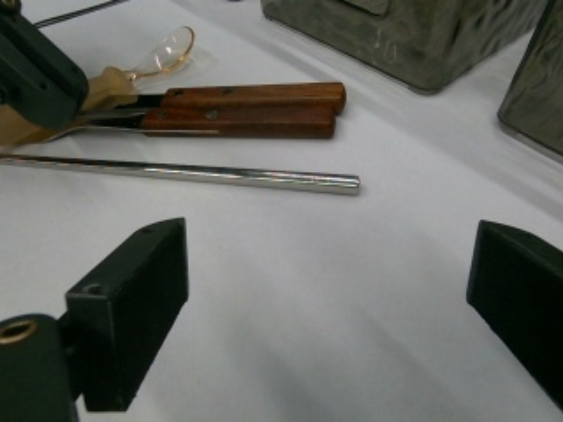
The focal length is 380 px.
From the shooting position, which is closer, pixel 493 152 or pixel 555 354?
pixel 555 354

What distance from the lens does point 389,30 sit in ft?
0.65

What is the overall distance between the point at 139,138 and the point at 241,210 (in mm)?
77

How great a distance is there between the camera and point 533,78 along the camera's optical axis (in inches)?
6.21

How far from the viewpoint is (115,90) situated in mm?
216

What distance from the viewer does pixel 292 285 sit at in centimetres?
14.1

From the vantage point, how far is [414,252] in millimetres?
145

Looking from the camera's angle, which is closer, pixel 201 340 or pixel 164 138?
pixel 201 340

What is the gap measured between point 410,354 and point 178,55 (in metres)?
0.22

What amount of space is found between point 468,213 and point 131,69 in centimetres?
21.5

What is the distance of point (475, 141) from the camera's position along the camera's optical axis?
0.18 m

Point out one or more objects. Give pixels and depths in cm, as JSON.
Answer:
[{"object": "rod", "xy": [183, 173], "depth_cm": 17.9}]

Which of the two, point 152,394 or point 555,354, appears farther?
point 152,394

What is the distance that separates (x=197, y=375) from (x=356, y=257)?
0.228 ft

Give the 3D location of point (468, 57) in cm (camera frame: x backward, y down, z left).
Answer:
(-20.3, -8.3, -10.1)

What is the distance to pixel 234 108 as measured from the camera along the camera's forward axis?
0.20 m

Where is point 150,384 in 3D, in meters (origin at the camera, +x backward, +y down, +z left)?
(-0.123, 0.056, 0.042)

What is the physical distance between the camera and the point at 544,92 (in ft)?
0.52
